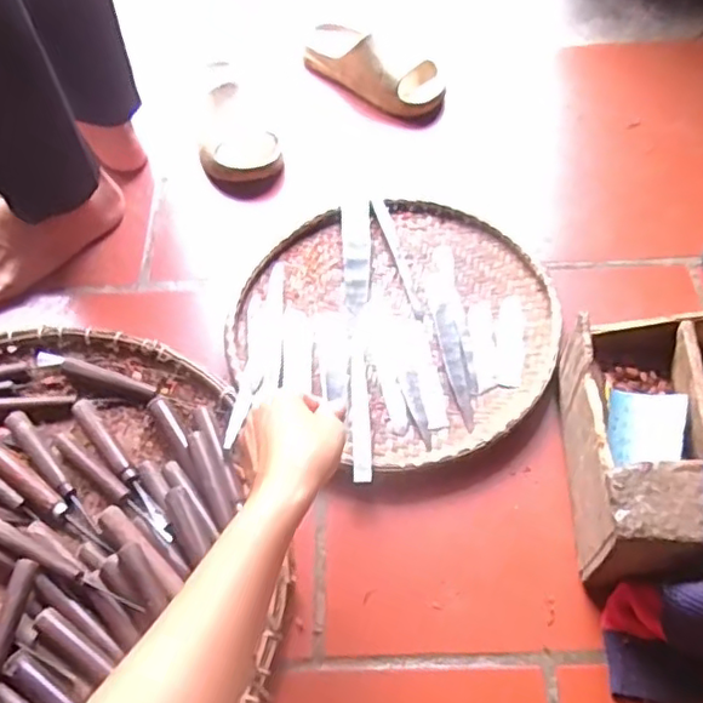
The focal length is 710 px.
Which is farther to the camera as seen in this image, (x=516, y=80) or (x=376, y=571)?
(x=516, y=80)

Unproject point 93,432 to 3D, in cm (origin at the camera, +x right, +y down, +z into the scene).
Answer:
(-25.1, 7.9, 69.4)

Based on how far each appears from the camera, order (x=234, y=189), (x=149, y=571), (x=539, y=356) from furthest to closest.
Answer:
(x=234, y=189)
(x=539, y=356)
(x=149, y=571)

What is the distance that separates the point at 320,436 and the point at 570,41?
789 mm

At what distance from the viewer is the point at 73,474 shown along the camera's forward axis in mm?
680

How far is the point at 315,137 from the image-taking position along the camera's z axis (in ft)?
2.86

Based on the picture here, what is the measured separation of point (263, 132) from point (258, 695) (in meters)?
0.62

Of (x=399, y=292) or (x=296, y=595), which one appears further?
(x=399, y=292)

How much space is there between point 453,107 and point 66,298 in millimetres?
538

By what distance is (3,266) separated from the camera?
2.597 feet

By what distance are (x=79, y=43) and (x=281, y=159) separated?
9.96 inches

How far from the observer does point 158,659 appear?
367 millimetres

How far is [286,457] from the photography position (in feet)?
1.51

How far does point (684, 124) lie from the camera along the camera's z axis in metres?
0.88

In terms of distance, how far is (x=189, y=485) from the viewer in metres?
0.64

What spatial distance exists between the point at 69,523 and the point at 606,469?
18.31 inches

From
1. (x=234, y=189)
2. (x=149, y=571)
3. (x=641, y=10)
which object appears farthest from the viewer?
(x=641, y=10)

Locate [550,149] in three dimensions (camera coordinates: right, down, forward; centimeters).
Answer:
(25.1, -25.4, 89.4)

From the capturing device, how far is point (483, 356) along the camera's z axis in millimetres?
723

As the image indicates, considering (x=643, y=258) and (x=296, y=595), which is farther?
(x=643, y=258)

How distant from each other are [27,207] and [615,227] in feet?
2.13

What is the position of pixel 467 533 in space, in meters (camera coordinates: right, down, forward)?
(0.103, 0.162, 0.630)

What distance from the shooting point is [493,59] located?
97.2 centimetres
